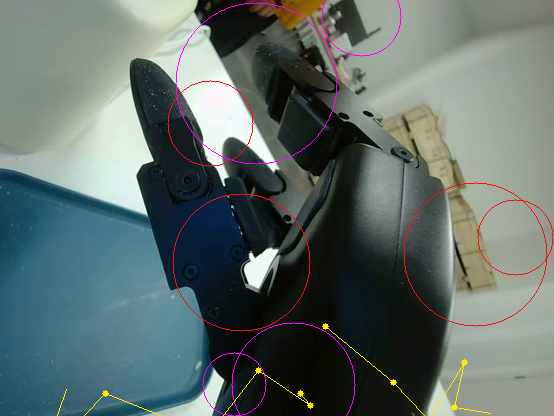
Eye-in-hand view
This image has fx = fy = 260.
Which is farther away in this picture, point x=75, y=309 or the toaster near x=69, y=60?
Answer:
Point x=75, y=309
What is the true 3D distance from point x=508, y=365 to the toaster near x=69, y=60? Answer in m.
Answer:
4.27 meters
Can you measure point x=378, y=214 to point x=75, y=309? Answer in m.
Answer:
0.24 meters
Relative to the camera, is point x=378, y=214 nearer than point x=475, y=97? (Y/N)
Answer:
Y
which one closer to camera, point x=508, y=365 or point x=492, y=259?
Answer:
Point x=508, y=365
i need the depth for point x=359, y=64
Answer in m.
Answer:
3.31 meters
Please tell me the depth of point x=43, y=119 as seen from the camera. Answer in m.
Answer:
0.18 meters
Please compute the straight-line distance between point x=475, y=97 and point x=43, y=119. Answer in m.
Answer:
4.02 meters
